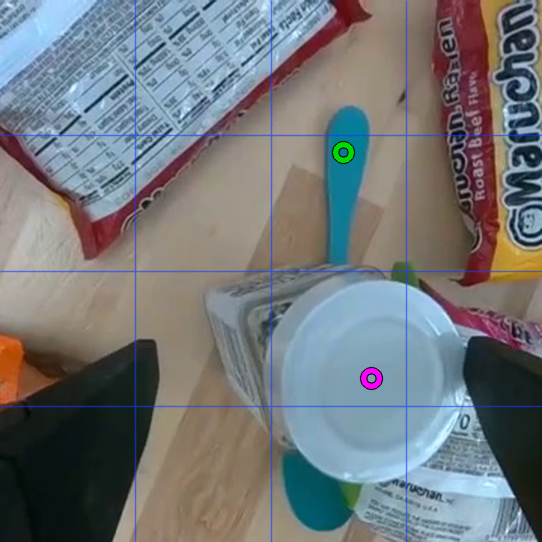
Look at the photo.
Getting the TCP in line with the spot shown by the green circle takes 1.9 cm right and 3.3 cm up.
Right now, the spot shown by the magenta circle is 1.2 cm from the gripper tips.
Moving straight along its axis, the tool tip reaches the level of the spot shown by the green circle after 12.2 cm.
